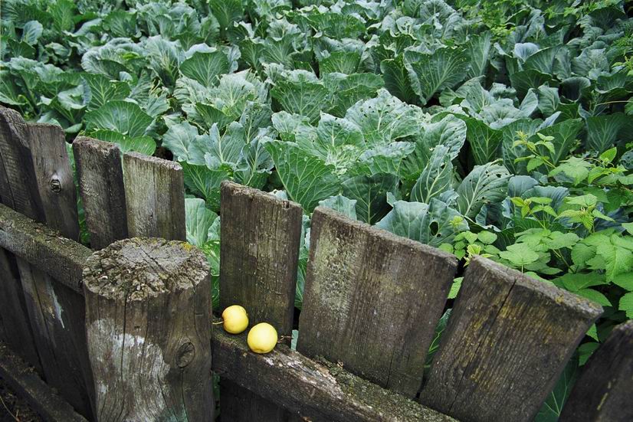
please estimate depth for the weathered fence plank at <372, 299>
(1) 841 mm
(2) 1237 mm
1
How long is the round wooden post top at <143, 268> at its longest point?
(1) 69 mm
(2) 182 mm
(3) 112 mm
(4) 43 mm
2
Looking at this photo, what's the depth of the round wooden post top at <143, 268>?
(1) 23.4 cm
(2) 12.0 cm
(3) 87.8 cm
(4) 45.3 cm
3
